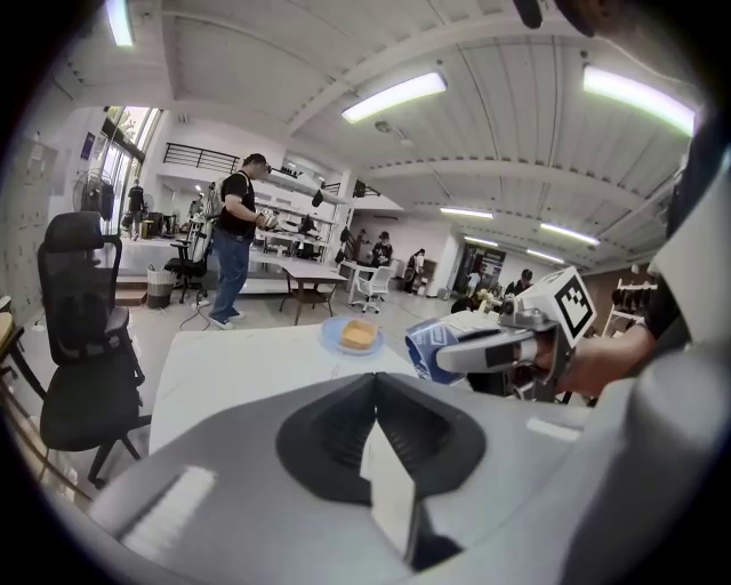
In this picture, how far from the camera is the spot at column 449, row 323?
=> about 102 cm
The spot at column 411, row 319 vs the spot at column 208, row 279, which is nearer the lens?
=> the spot at column 208, row 279
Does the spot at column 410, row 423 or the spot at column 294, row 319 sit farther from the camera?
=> the spot at column 294, row 319
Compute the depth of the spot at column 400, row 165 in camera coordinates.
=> about 293 cm
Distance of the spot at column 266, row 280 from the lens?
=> about 276 cm
